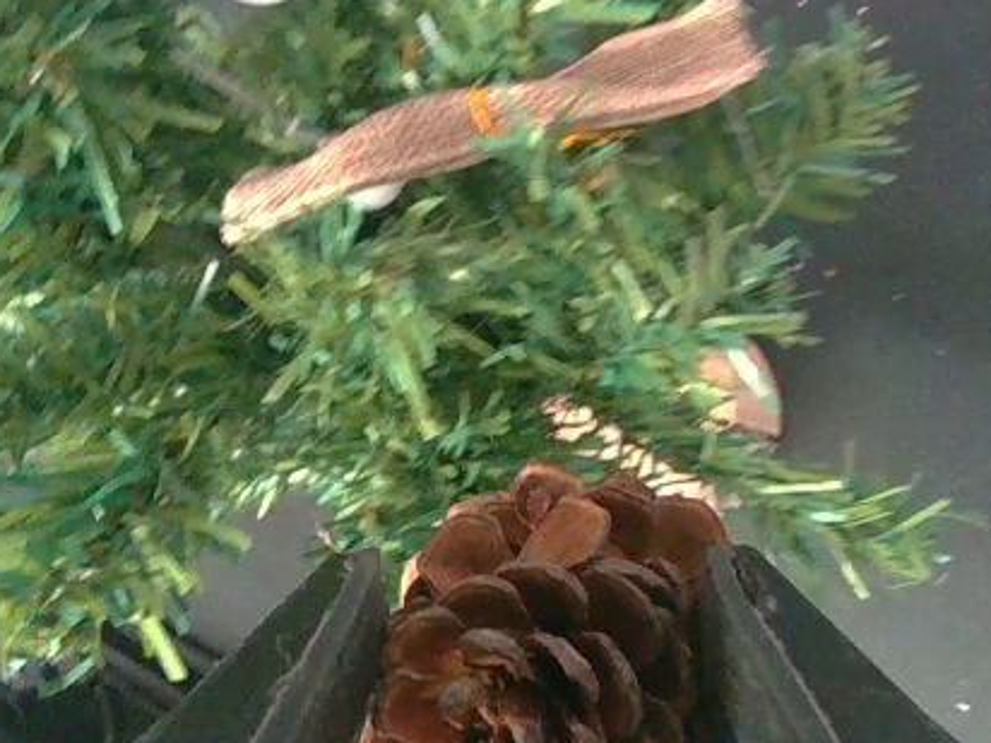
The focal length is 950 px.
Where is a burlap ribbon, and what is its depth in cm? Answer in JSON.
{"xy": [657, 70], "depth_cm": 19.2}
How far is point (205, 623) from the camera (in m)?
0.54
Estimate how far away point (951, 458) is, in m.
0.34
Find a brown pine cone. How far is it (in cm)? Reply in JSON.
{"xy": [535, 696], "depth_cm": 8.3}
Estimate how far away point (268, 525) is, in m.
0.53
